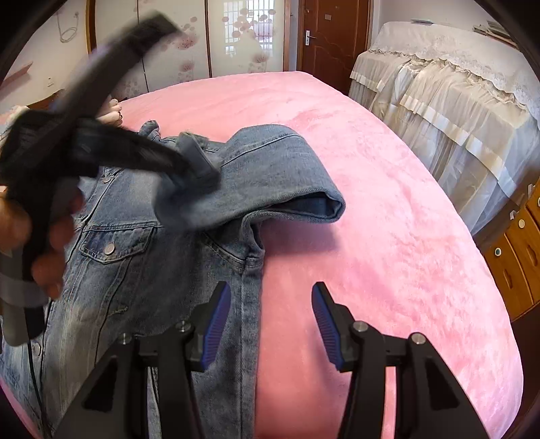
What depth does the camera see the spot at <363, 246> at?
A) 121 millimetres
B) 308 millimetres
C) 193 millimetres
C) 193 millimetres
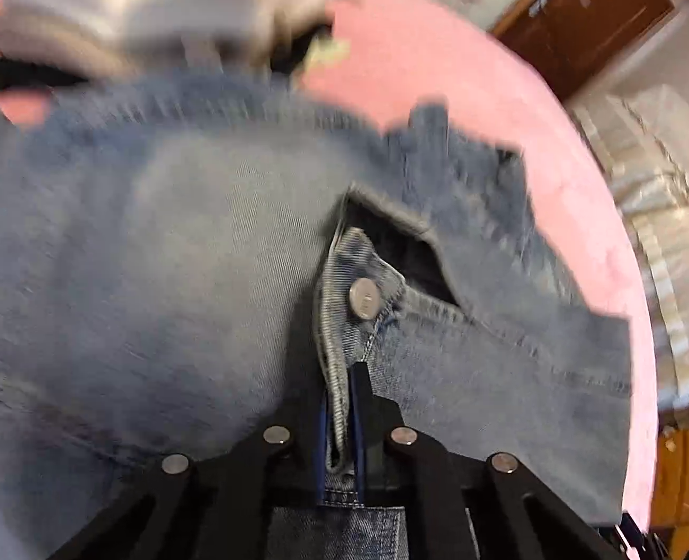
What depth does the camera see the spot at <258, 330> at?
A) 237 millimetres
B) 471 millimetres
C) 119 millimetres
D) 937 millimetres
C) 119 millimetres
